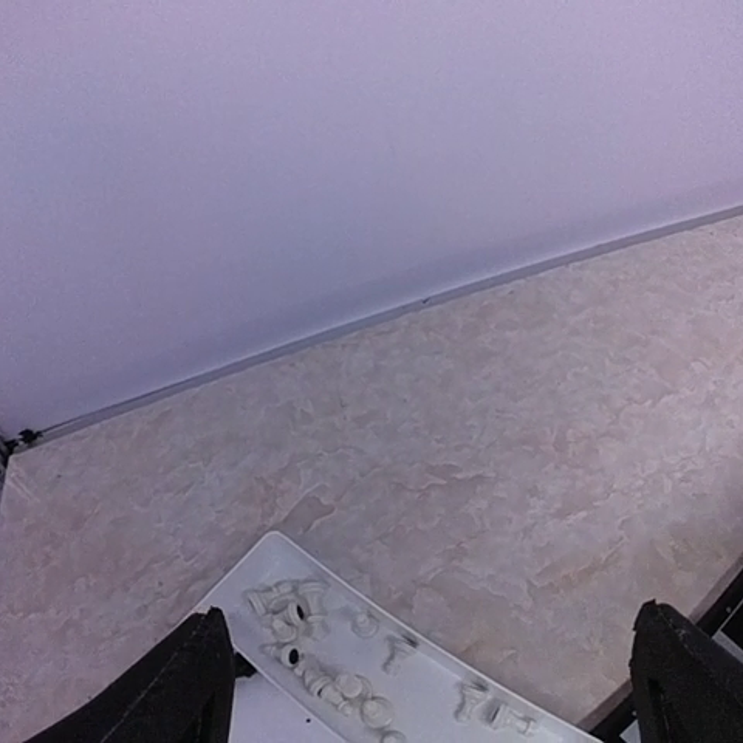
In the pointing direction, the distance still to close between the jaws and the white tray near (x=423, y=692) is 12.4 cm.
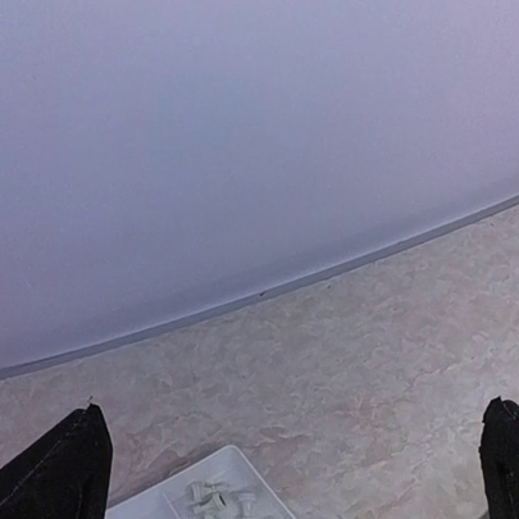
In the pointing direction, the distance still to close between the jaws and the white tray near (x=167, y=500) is 13.8 cm.
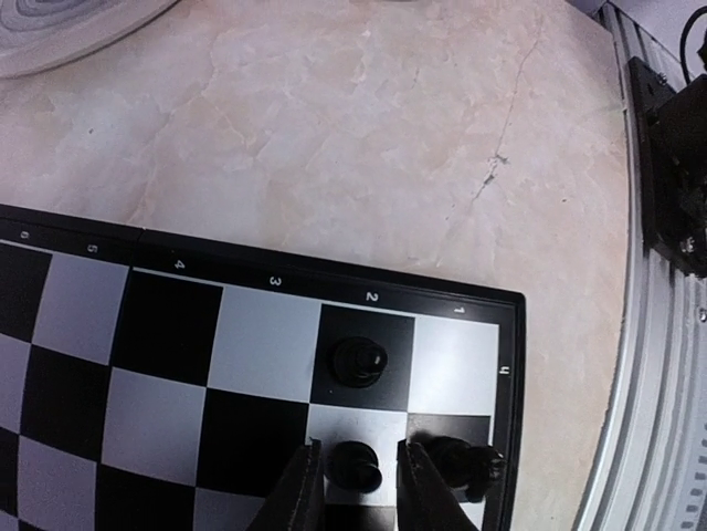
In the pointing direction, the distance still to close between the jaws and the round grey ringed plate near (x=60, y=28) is 11.4 cm.
